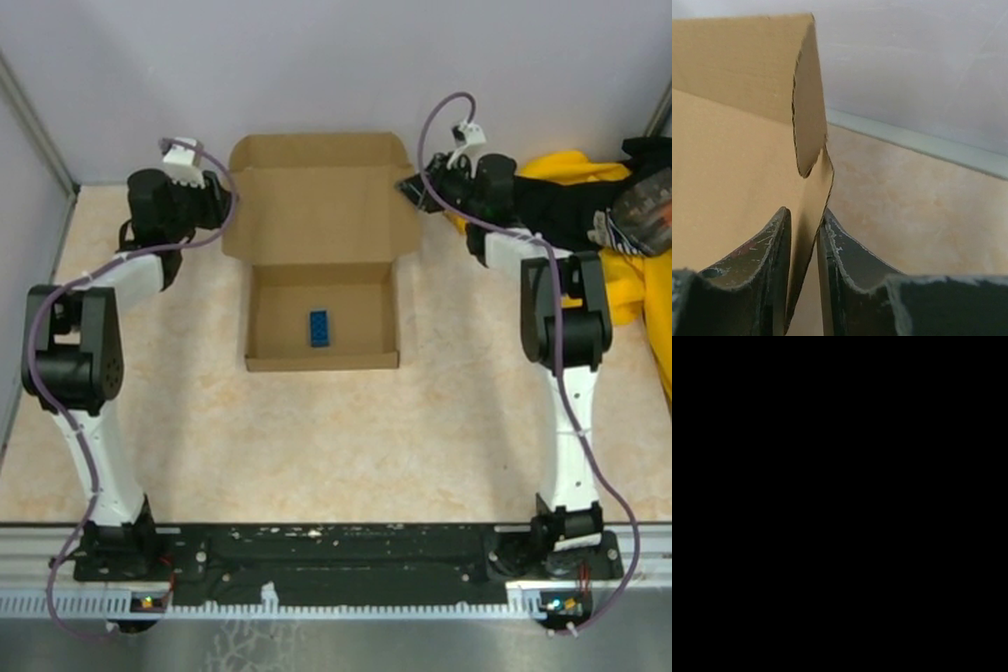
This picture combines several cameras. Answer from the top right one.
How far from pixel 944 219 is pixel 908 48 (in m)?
0.140

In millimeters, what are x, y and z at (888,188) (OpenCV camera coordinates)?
(44, 19, 294)

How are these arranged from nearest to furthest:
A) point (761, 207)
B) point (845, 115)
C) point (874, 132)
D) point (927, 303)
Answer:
point (927, 303) < point (761, 207) < point (874, 132) < point (845, 115)

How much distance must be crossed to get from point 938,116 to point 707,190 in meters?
0.216

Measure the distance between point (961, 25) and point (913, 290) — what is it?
0.219 meters

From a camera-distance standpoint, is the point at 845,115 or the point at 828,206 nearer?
the point at 828,206

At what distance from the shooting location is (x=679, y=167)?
24.8 centimetres

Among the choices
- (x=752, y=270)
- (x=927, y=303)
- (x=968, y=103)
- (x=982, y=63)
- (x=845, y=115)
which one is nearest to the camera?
(x=927, y=303)

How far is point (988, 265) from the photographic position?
8.98 inches

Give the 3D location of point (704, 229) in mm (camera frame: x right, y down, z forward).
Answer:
(-100, 45, 220)

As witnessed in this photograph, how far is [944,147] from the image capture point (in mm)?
302

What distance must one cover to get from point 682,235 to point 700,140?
7.6cm

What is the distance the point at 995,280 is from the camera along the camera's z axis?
0.035m

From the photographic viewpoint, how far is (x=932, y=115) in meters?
0.303

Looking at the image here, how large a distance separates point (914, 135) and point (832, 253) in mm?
253

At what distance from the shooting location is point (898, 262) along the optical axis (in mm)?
253

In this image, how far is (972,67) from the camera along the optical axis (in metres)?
0.233

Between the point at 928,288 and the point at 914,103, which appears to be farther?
the point at 914,103

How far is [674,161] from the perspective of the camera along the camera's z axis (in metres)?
0.254

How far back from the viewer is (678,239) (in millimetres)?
237

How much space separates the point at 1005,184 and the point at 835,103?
21.7 cm

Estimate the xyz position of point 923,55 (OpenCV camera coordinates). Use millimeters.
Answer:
(65, -89, 252)

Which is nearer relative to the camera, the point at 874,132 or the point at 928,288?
the point at 928,288
